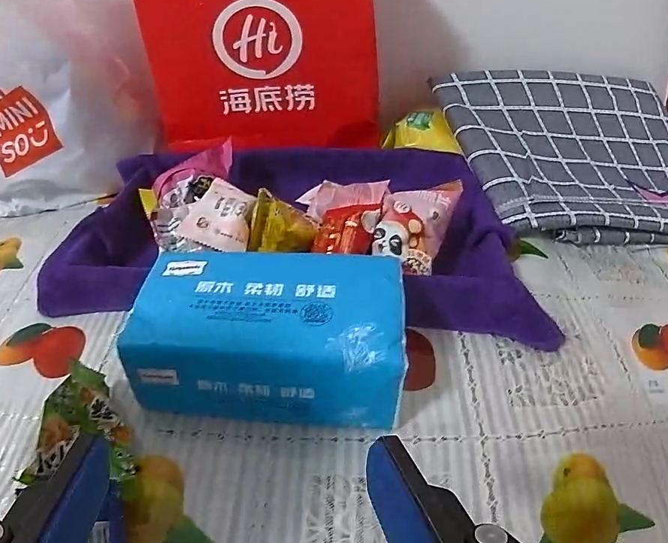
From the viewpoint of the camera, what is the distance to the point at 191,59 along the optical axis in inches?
16.07

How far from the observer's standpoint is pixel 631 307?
0.332 m

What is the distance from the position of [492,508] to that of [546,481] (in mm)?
38

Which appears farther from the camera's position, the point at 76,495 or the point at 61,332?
the point at 61,332

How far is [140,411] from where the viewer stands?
25.4cm

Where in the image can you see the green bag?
(78, 420)

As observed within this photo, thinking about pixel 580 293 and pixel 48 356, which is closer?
pixel 48 356

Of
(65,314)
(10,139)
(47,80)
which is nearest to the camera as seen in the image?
(65,314)

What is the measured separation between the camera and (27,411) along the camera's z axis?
0.247m

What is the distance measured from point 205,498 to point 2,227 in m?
0.430

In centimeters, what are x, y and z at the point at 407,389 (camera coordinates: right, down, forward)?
(4.6, 7.0, 27.4)

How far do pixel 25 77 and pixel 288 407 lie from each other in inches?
15.80

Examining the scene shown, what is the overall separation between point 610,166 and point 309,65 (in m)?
0.345

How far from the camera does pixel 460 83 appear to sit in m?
0.491

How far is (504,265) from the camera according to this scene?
31.4cm

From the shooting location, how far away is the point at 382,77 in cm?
52.6

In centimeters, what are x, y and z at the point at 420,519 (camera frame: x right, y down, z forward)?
(1.9, 4.7, 8.0)

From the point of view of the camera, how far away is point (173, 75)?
419 millimetres
